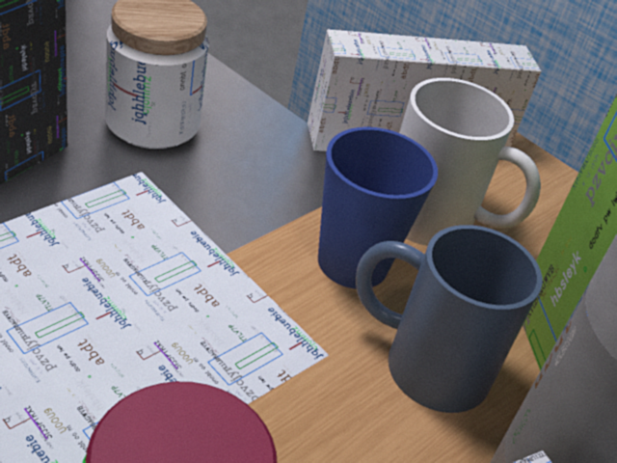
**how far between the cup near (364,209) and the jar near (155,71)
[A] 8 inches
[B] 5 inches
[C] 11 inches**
A

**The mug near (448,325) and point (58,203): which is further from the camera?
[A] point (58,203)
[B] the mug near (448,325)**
A

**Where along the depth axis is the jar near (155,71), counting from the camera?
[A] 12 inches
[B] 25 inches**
B

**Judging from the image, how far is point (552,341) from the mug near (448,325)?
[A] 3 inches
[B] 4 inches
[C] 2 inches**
B

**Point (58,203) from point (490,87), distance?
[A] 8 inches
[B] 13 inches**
B

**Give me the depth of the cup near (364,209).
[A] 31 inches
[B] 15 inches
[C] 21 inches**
C

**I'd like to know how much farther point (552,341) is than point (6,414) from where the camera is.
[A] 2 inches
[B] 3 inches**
B

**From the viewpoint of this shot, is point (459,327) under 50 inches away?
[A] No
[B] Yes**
B

